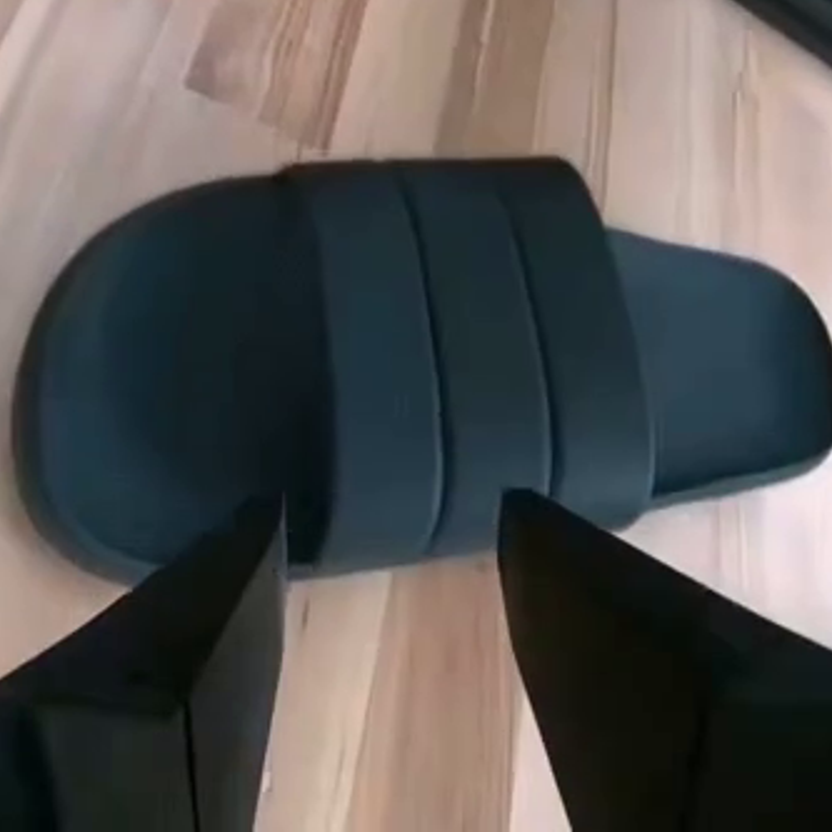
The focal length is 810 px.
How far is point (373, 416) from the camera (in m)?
0.156
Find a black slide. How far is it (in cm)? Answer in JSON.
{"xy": [376, 343], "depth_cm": 15.9}
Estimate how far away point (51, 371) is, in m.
0.156
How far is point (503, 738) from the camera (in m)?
0.205
